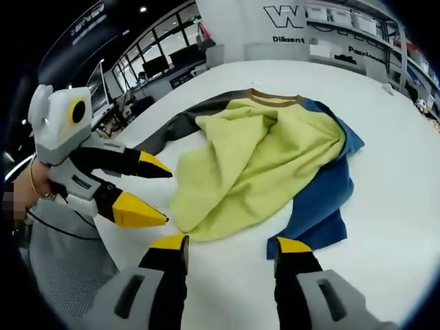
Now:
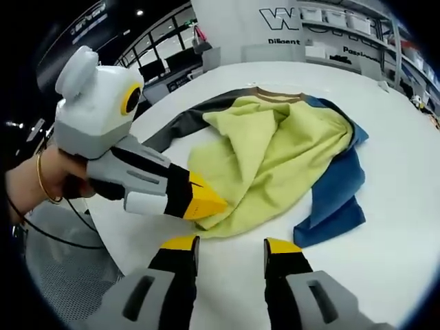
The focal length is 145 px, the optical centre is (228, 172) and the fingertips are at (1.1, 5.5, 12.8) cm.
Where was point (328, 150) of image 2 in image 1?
[316, 160]
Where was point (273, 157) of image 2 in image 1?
[256, 165]
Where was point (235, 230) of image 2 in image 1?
[213, 235]
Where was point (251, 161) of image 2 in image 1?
[231, 168]
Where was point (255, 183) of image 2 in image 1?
[233, 191]
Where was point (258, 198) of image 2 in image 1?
[237, 206]
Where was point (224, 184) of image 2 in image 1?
[204, 190]
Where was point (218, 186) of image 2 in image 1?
[197, 192]
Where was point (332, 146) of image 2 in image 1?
[321, 155]
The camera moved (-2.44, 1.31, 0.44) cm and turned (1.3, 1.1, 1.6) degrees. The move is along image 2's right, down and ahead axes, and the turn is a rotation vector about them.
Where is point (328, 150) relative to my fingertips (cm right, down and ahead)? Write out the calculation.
Same point in image 1: (316, 160)
Lens distortion: too large to triangulate
Depth by eye ≈ 15.3 cm
Right of the camera ≈ 12.8 cm
Down from the camera ≈ -2.8 cm
From the fingertips = (right, down, depth) - fingertips = (12.8, -2.8, 15.3) - (1.1, 5.5, 12.8) = (11.7, -8.3, 2.5) cm
Would closing now pinch that exact spot? no
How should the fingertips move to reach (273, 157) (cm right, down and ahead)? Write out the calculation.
Same point in image 1: (256, 165)
Lens distortion: too large to triangulate
Depth by eye ≈ 17.6 cm
Right of the camera ≈ 5.8 cm
Down from the camera ≈ -1.8 cm
From the fingertips = (right, down, depth) - fingertips = (5.8, -1.8, 17.6) - (1.1, 5.5, 12.8) = (4.7, -7.3, 4.8) cm
Would closing now pinch that exact spot? no
